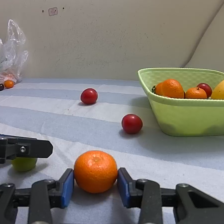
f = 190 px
In this photo, of the mandarin at [95, 175] and the green basket at [209, 121], the more distant one is the green basket.
The estimated width of the mandarin at [95, 175] is 32 mm.
